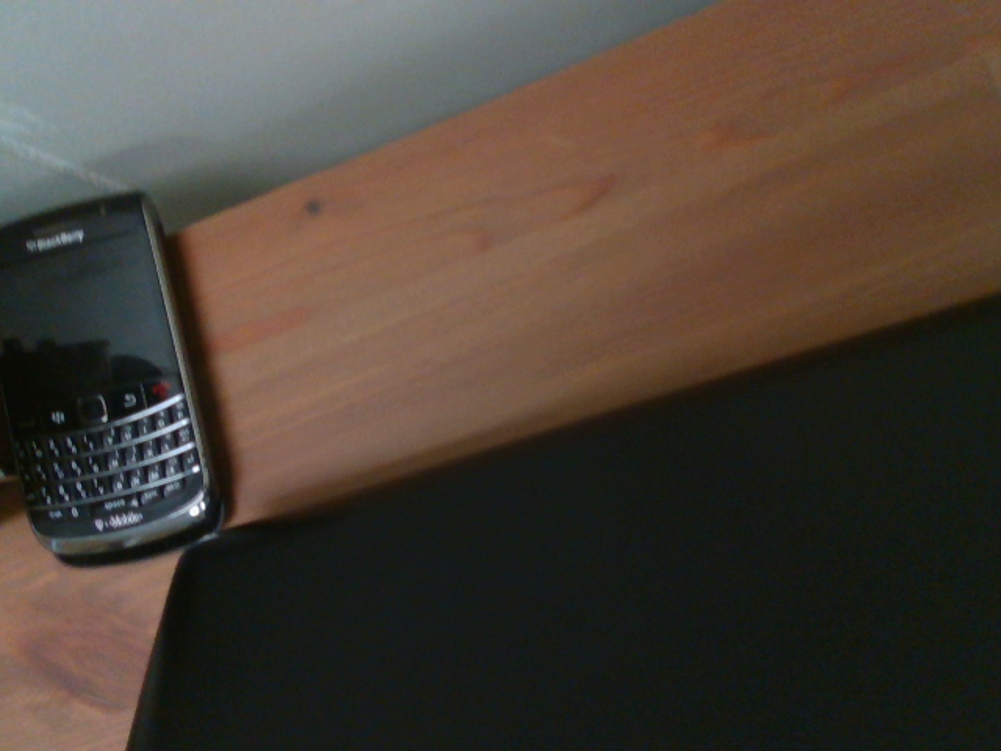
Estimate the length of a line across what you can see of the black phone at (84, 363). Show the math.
True span ≈ 10.4 cm
Edges: (50, 211), (127, 552)
Span in pixels = √((127 − 50)² + (552 − 211)²) = 350 px
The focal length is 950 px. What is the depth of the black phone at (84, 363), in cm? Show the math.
Depth = focal length × true span / span in pixels = 950 × 10.4 / 350 = 28.2 cm
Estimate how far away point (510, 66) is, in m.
0.299
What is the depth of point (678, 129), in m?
0.278
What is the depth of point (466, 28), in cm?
28.7
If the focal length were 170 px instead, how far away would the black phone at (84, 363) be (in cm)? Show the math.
Depth = focal length × true span / span in pixels = 170 × 10.4 / 350 = 5.1 cm
